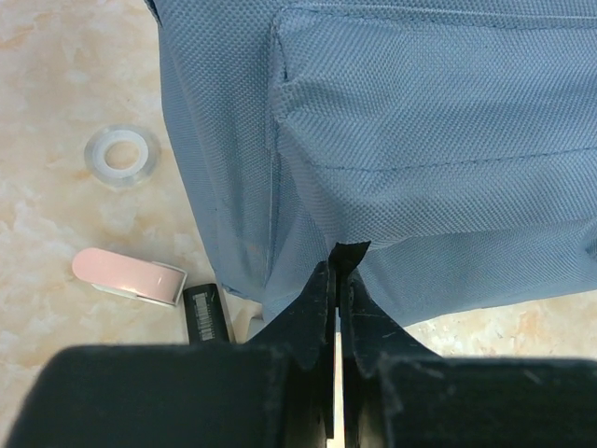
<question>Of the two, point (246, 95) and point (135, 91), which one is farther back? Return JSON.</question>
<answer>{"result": "point (135, 91)"}</answer>
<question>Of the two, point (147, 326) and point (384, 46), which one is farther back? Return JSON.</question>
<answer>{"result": "point (147, 326)"}</answer>
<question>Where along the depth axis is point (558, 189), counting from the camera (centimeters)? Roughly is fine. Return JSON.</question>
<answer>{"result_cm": 11}</answer>
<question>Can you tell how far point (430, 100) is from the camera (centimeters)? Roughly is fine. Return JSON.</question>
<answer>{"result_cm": 10}</answer>
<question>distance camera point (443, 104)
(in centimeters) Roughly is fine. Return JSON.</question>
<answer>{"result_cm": 10}</answer>
